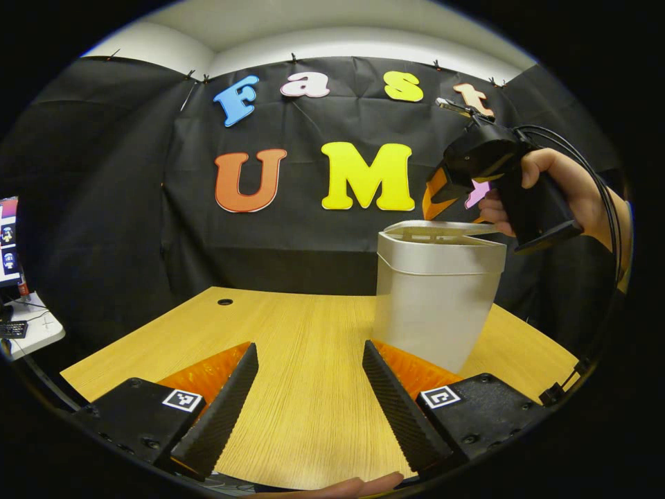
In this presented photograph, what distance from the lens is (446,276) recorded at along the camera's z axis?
248 mm

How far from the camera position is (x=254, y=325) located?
18.73 inches

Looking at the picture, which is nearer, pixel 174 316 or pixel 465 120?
pixel 174 316

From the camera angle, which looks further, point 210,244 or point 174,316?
point 210,244

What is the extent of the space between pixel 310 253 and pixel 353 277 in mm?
182

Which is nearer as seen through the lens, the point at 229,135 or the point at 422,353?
the point at 422,353

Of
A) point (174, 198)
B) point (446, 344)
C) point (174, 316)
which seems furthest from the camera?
point (174, 198)

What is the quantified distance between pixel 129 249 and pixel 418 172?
3.739 ft

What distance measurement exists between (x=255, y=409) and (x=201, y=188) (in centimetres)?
84.0

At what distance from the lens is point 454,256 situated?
241 mm

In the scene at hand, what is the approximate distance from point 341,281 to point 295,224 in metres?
0.280

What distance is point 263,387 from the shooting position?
10.48 inches

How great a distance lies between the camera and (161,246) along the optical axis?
0.713 meters

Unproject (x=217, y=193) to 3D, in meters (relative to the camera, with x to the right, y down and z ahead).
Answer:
(-0.428, -0.248, 0.735)

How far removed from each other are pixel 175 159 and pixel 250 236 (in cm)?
53.4

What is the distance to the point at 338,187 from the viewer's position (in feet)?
2.497

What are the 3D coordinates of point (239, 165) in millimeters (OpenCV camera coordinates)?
(-344, -364, 733)

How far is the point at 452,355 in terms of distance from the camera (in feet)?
0.914

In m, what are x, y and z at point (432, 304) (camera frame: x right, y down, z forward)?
(0.131, 0.079, 0.258)

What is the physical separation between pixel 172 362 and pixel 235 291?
434mm

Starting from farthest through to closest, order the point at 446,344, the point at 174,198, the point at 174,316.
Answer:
the point at 174,198 > the point at 174,316 > the point at 446,344

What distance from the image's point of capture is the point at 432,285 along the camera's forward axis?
0.828 feet

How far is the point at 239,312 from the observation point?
536 mm
